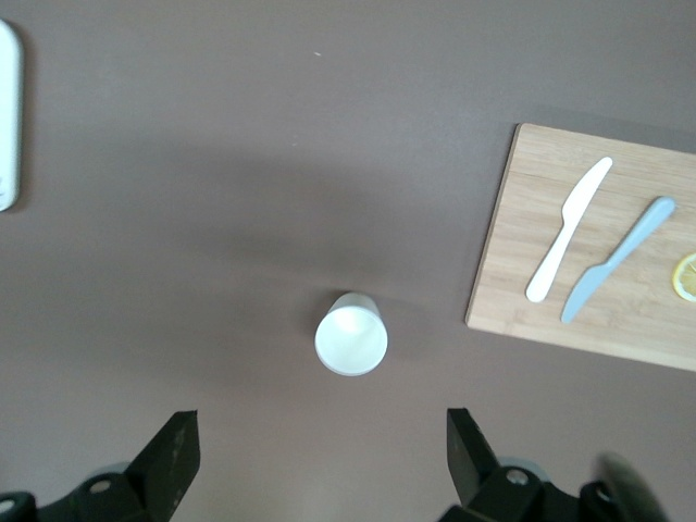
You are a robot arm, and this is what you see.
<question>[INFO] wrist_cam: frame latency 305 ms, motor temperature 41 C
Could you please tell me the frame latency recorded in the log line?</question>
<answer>The recorded frame latency is 305 ms.</answer>
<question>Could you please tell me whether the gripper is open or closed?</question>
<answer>The gripper is open, with a wide gap between its two black fingers.</answer>
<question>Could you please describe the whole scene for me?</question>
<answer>A white cup stands on a plain grey-brown surface, with two black gripper fingers at the bottom of the view. To the right is a wooden board holding a white knife, a light blue knife and a lemon slice that is partly cut off. Part of a pale, rounded object shows at the left edge.</answer>
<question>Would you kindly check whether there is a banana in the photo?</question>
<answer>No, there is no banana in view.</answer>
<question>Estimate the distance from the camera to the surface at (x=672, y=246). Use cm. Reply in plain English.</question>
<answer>It's 46.7 centimeters away.</answer>
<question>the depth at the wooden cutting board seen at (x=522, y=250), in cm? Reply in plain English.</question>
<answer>48.0 centimeters or so.</answer>
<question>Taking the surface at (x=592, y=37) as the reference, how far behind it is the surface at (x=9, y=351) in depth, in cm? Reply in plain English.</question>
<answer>That's about 12.7 centimeters.</answer>
